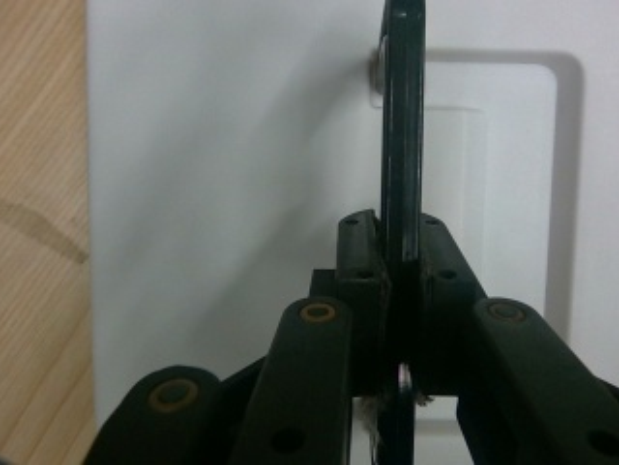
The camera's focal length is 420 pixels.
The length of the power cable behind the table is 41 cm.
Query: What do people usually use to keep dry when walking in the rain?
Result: An umbrella
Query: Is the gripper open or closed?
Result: Closed on something thin
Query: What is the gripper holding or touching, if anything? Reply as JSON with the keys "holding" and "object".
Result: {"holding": true, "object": "thin dark glossy object seen edge-on"}
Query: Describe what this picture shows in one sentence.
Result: A black gripper pinches a thin, dark, upright object above a white surface with a recessed panel, with light wood visible on the left.
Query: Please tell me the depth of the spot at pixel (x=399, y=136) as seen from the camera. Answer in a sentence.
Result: The camera is separated from the spot at pixel (x=399, y=136) by 0.081 metres.
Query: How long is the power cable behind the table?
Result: 41 cm
